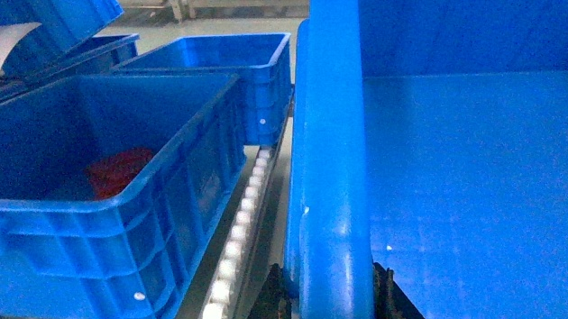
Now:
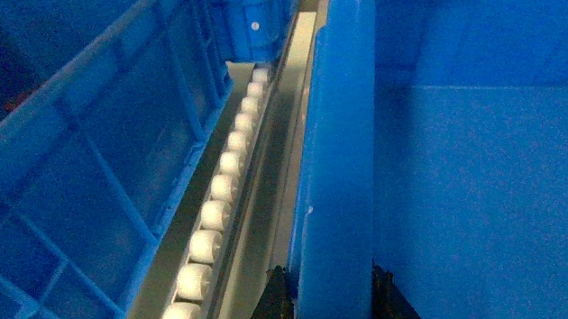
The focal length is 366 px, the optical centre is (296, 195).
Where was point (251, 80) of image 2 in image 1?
[258, 157]
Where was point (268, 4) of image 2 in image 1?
[271, 108]
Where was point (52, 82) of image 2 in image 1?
[178, 136]
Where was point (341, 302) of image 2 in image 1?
moved
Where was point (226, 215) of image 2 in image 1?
[248, 235]
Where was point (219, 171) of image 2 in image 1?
[240, 211]
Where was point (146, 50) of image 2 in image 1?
[209, 127]
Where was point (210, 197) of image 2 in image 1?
[235, 225]
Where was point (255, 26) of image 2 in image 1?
[262, 121]
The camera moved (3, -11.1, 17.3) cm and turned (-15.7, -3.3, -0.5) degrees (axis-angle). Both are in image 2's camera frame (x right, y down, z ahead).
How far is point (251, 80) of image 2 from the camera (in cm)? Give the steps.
Same point in image 1: (258, 157)
Lens distortion: small
Without the rotation = (258, 157) rotated by (15.7, 3.3, 0.5) degrees = (278, 50)
Shift in y = 50 - 80 = -30 px
Pixels from centre = 50 - 195 = -145 px
Depth = (focal length · move down - pixels from centre · move ahead) / shift = (366 · (-11.1) - (-145) · 17.3) / (-30) = (-4062.6 - (-2508.5)) / (-30) = -1554.1 / (-30) = 51.8 cm
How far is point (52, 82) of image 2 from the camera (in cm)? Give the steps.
Same point in image 1: (178, 136)
Lens distortion: small
Without the rotation = (178, 136) rotated by (15.7, 3.3, 0.5) degrees = (193, 26)
Shift in x = 193 - 52 = 141 px
Pixels from centre = 193 - 296 = -103 px
Depth = (focal length · move right - pixels from centre · move ahead) / shift = (366 · 3 - (-103) · 17.3) / 141 = (1098 - (-1781.9)) / 141 = 2879.9 / 141 = 20.4 cm
